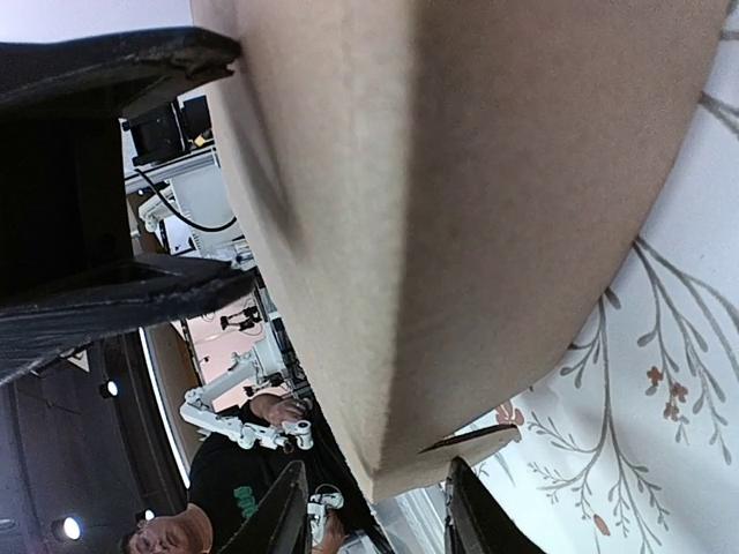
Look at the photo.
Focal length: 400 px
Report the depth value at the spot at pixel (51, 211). Somewhere near 93 millimetres.
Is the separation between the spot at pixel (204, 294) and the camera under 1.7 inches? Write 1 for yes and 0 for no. 0
